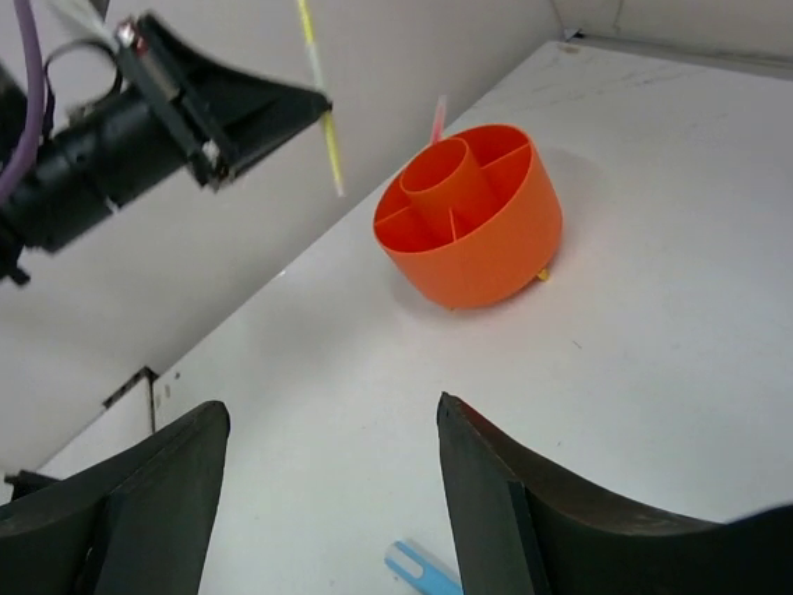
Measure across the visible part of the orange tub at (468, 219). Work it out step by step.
Actual size ~ 14.0 cm
Edge pixels: (433, 144), (503, 298)
Size in the image = sqrt((503 - 433)**2 + (298 - 144)**2) = 169 px
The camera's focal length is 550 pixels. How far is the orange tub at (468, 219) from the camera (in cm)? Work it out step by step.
Distance from the camera = focal length * actual size / size in the image = 550 * 14.0 / 169 = 45.6 cm
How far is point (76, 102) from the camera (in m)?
0.60
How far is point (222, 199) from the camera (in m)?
0.70
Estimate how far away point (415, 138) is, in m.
0.74
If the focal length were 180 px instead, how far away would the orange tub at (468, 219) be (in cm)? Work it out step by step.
Distance from the camera = focal length * actual size / size in the image = 180 * 14.0 / 169 = 14.9 cm
